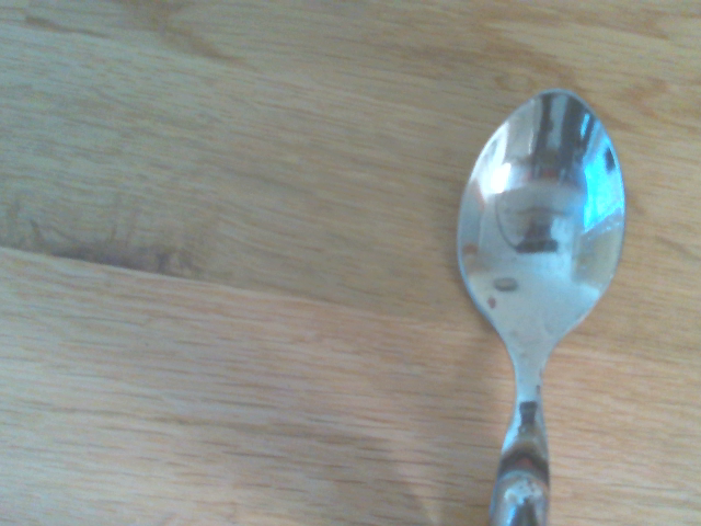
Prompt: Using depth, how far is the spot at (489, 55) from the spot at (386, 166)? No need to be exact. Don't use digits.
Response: Four centimetres.

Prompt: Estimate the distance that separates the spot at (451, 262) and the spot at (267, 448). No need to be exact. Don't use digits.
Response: Six centimetres.

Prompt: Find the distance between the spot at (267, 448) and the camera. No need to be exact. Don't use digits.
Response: Fifteen centimetres.

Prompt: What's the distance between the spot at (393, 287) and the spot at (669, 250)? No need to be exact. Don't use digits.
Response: Six centimetres.

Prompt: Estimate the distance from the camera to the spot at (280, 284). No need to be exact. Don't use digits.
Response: Fifteen centimetres.

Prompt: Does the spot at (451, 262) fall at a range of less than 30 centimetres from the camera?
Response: Yes.

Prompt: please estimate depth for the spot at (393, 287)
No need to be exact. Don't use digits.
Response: Fifteen centimetres.

